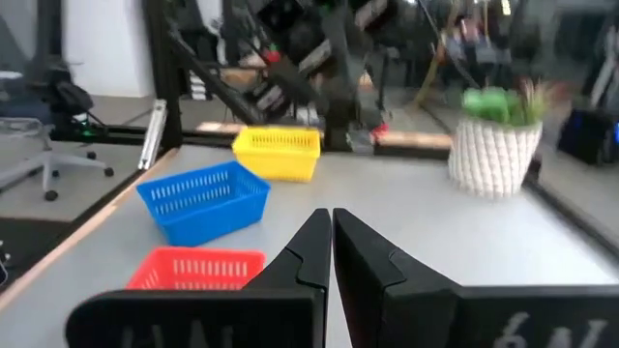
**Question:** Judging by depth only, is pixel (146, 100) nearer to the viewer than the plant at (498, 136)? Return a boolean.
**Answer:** false

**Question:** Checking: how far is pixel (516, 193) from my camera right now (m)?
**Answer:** 0.56 meters

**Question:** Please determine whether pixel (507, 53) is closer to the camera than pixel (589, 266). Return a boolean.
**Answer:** false

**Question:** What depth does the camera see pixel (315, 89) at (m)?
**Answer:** 0.30 meters

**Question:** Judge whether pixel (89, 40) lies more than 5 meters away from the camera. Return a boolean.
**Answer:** false

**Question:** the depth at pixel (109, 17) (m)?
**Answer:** 3.50 meters

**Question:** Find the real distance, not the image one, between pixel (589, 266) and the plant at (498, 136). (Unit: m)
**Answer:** 0.22 meters

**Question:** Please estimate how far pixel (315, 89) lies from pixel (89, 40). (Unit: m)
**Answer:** 4.40 meters

